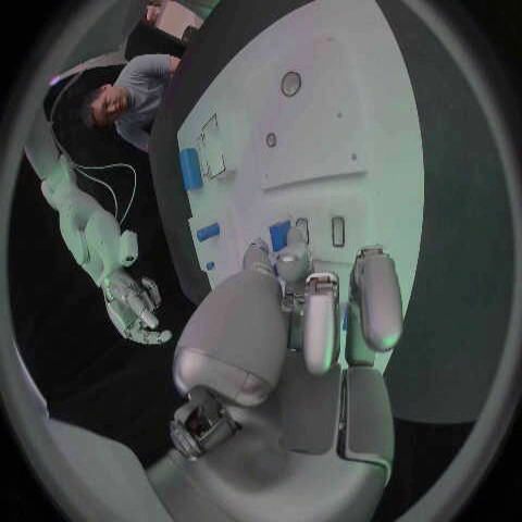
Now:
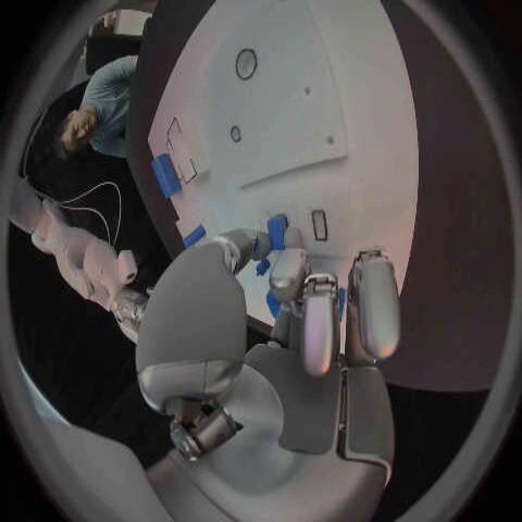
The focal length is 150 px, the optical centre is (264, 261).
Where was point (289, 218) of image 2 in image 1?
[310, 222]
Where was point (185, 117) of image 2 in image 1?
[224, 116]
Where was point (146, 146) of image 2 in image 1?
[174, 139]
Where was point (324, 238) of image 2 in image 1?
[341, 245]
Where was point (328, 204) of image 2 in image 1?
[348, 213]
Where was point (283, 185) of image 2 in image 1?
[307, 192]
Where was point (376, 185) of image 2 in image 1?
[389, 200]
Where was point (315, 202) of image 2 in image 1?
[336, 210]
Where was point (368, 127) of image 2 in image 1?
[384, 151]
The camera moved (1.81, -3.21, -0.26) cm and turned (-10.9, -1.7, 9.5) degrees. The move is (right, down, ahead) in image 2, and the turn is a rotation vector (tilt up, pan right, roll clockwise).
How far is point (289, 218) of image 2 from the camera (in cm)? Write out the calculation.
In image 1: (310, 222)
Lens distortion: too large to triangulate
Depth: about 13.3 cm
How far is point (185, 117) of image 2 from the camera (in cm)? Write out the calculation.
In image 1: (224, 116)
Lens distortion: too large to triangulate
Depth: about 12.6 cm
